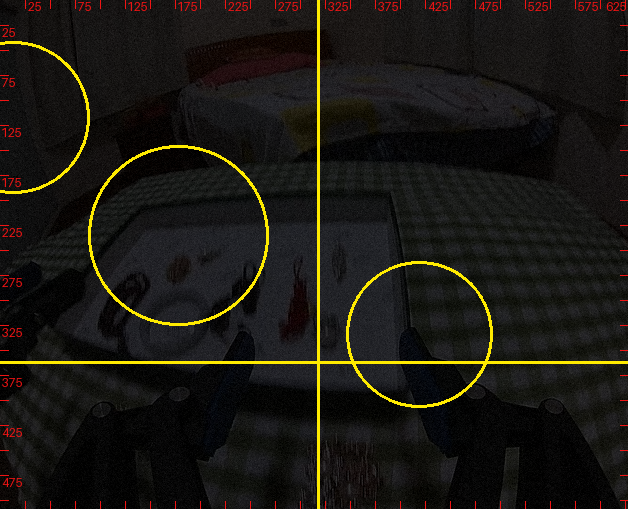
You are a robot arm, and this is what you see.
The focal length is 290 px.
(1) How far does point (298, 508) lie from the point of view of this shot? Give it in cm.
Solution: About 11.4 cm.
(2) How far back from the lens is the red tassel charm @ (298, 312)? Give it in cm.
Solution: About 21.5 cm.
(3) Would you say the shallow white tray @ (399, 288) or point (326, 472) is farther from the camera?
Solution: The shallow white tray @ (399, 288).
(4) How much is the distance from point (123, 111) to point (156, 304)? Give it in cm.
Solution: About 237.5 cm.
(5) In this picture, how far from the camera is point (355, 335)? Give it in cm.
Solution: About 20.5 cm.
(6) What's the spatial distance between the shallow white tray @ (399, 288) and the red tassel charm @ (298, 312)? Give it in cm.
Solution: About 7.7 cm.
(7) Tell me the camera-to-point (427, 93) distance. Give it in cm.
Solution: About 76.9 cm.
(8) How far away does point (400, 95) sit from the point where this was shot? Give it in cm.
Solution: About 66.8 cm.
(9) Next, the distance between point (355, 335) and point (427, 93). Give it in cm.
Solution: About 87.4 cm.
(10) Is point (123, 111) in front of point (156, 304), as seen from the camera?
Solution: Nope.
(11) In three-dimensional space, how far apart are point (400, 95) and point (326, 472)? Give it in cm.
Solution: About 80.7 cm.
